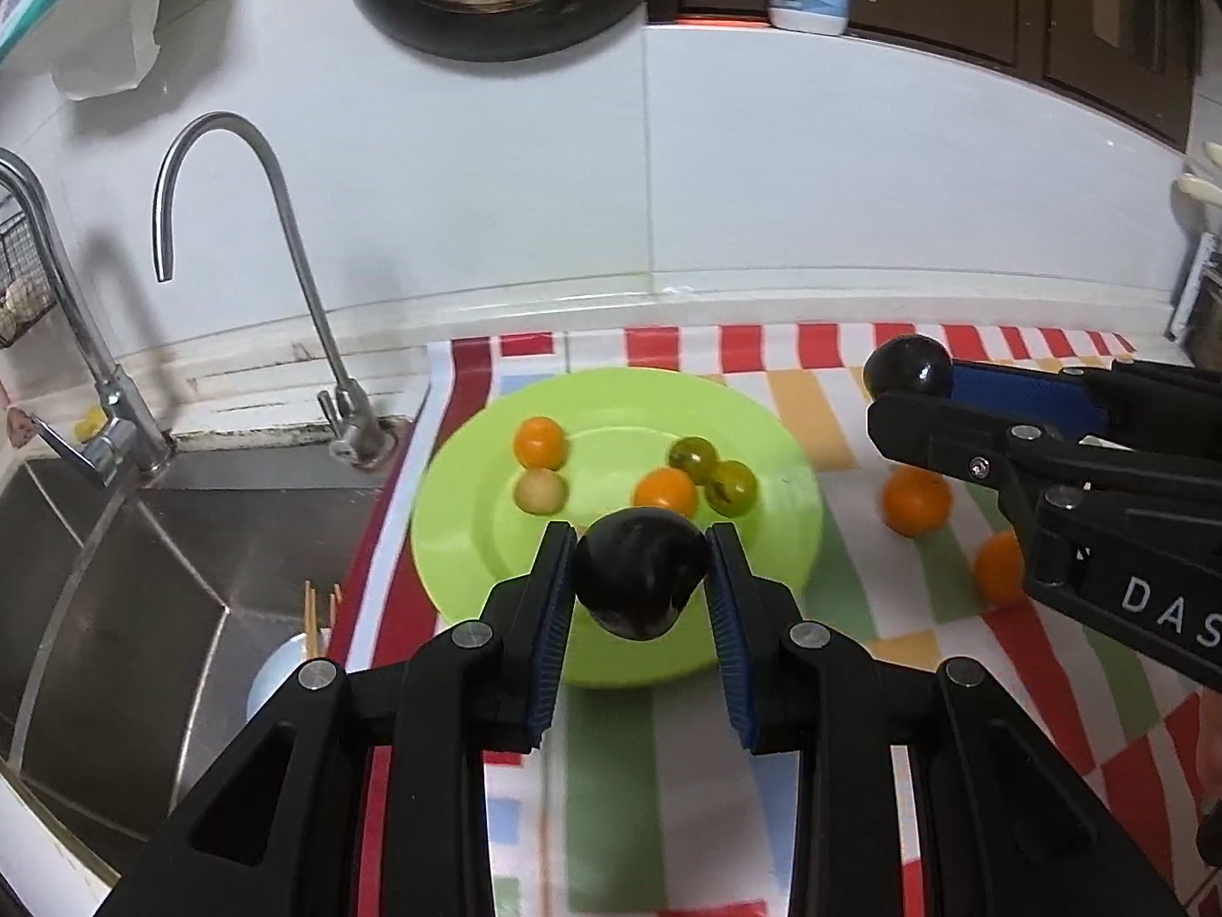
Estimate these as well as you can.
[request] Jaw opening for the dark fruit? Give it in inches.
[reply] 1.0 inches
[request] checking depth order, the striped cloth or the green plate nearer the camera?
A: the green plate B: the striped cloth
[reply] B
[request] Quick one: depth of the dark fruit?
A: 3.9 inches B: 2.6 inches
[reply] A
